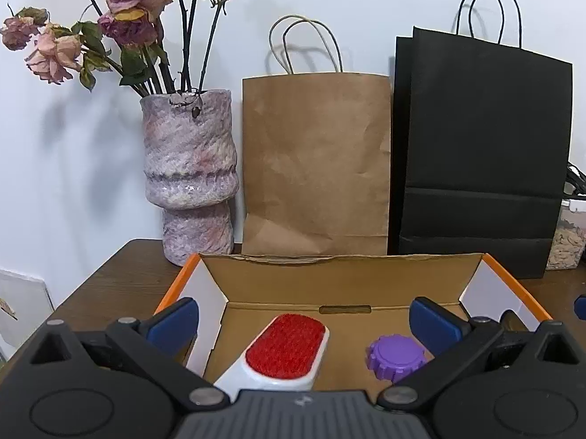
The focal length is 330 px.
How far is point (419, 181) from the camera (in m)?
0.387
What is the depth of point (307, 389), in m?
0.201
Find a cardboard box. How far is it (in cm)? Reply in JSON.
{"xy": [362, 297], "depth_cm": 36.1}
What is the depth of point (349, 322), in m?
0.344
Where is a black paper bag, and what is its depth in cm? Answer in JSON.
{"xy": [482, 115], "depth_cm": 35.5}
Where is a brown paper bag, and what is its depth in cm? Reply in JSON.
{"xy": [317, 131], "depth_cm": 42.2}
